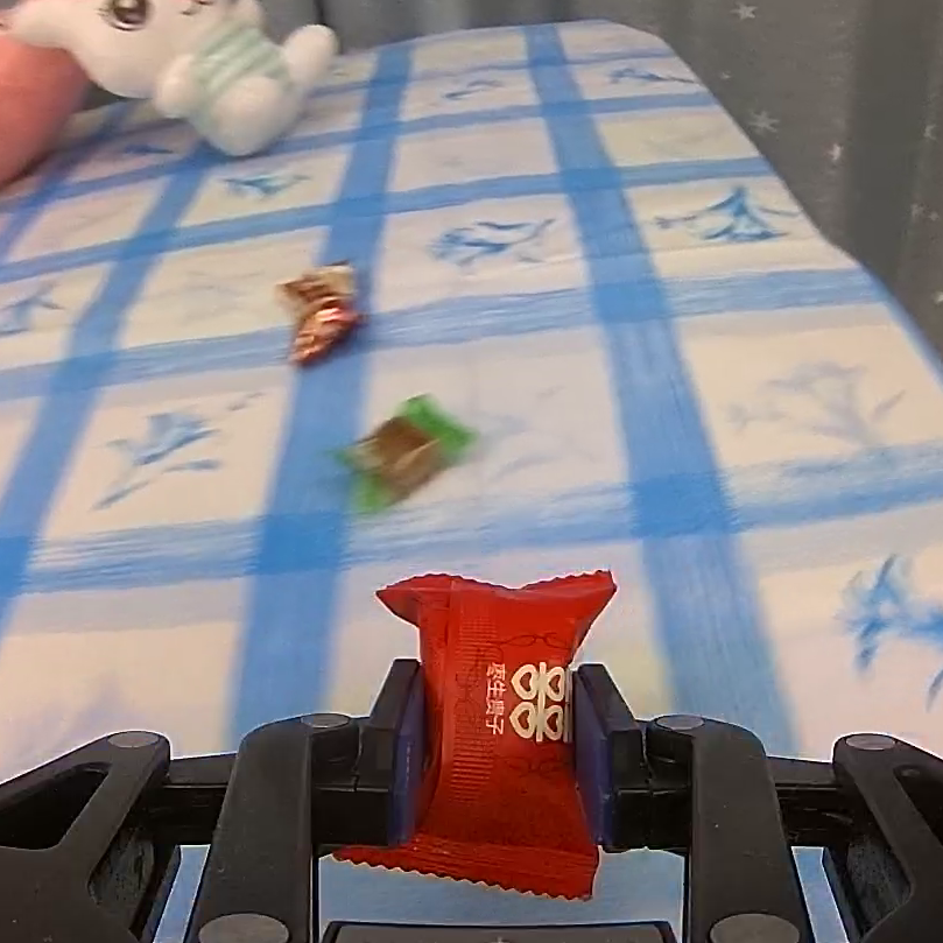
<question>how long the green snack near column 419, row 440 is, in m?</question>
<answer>0.040 m</answer>
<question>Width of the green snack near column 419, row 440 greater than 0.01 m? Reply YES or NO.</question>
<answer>YES</answer>
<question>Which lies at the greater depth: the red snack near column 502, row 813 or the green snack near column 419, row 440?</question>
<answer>the green snack</answer>
